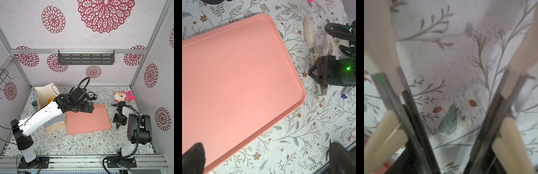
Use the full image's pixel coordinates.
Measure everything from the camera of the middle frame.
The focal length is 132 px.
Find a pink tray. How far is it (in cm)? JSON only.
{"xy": [205, 80], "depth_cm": 31.3}
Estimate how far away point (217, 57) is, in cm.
32.7
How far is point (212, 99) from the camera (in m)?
0.313
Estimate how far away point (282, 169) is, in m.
0.351
